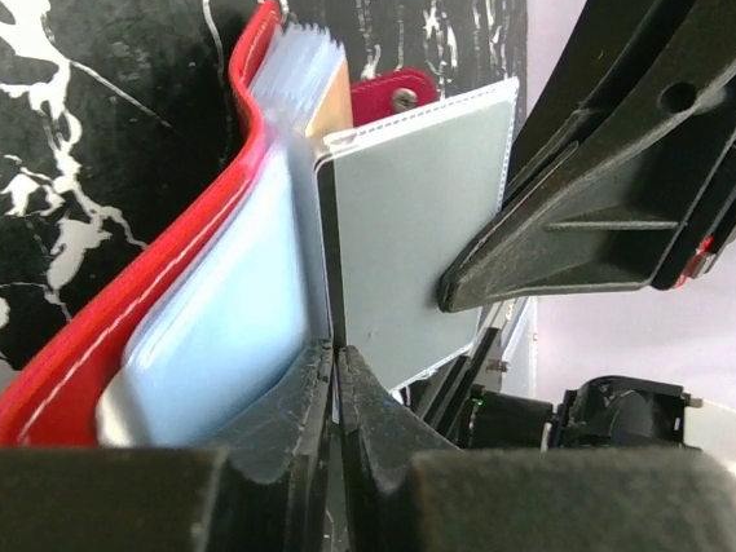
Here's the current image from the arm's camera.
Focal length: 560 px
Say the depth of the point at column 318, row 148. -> 4.5 in
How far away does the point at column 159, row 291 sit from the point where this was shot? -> 3.7 in
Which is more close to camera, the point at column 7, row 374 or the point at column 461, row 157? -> the point at column 7, row 374
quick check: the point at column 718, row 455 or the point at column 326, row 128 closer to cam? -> the point at column 326, row 128
